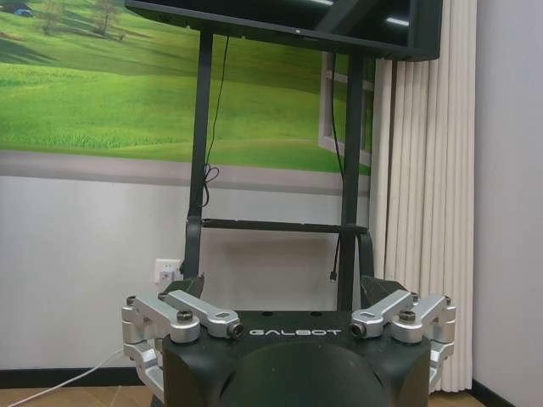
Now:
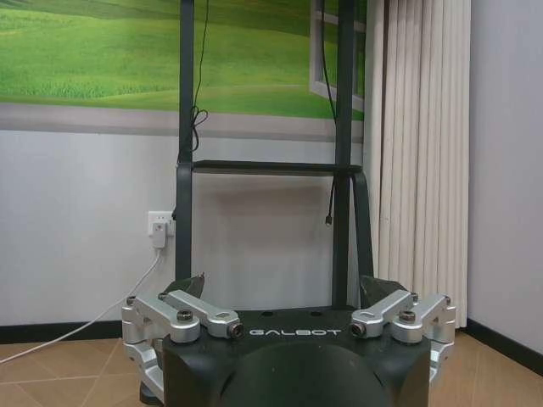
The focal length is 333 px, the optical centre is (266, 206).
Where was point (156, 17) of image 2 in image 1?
[174, 74]
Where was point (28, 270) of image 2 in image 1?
[34, 314]
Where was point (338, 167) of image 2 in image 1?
[344, 227]
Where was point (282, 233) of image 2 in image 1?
[286, 284]
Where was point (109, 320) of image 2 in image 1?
[112, 366]
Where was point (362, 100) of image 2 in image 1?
[369, 155]
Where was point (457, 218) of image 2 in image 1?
[462, 276]
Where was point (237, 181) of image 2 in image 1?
[245, 231]
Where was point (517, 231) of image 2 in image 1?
[523, 297]
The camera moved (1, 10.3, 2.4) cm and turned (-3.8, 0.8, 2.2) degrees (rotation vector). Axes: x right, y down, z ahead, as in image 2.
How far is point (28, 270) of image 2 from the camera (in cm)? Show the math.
In image 1: (34, 314)
Lens distortion: small
Without the rotation = (34, 314) rotated by (3.8, -0.8, -2.2) degrees = (36, 300)
Disparity in y = 300 - 270 = 30 px
Pixels from centre = 300 - 206 = 94 px
Depth = (focal length × move down - pixels from centre × move ahead) / disparity = (333 × 10.3 - 94 × 2.4) / 30 = (3429.9 - 225.6) / 30 = 3204.3 / 30 = 106.8 cm
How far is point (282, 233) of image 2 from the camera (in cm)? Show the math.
In image 1: (286, 284)
Lens distortion: small
Without the rotation = (286, 284) rotated by (3.8, -0.8, -2.2) degrees = (284, 260)
Disparity in y = 260 - 233 = 27 px
Pixels from centre = 260 - 206 = 54 px
Depth = (focal length × move down - pixels from centre × move ahead) / disparity = (333 × 10.3 - 54 × 2.4) / 27 = (3429.9 - 129.6) / 27 = 3300.3 / 27 = 122.2 cm
